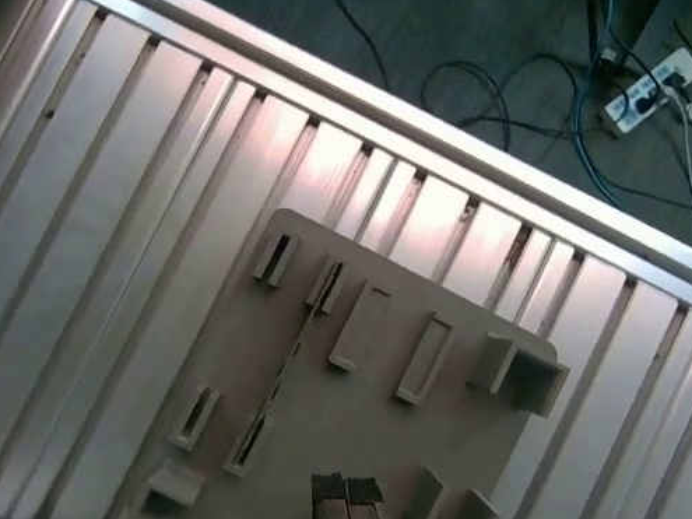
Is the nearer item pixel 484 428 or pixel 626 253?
pixel 484 428

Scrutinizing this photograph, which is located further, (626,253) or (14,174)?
(626,253)

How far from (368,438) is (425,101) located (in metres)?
1.026

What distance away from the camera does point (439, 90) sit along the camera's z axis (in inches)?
49.57

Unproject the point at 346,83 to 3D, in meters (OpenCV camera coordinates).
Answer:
(0.000, -0.117, 0.376)

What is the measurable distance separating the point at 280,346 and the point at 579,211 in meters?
0.219

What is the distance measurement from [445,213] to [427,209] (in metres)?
0.012

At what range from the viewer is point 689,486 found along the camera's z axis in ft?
1.230

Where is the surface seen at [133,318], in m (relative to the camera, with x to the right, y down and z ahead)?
(-0.137, 0.038, 0.347)

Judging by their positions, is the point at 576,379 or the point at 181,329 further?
the point at 576,379

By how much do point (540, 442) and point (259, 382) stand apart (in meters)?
0.188

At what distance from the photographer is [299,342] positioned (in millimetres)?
341

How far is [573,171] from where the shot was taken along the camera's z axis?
1272mm

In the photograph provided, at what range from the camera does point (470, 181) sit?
378 millimetres

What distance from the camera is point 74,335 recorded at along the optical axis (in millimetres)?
342

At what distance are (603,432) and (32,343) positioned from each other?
0.378 m

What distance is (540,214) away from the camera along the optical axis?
0.380m

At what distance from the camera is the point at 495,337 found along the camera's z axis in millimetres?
353

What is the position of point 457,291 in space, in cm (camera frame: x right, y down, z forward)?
(7.3, 2.1, 37.1)

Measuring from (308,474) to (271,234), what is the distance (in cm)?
15.3

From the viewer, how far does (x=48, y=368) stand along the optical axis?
338mm
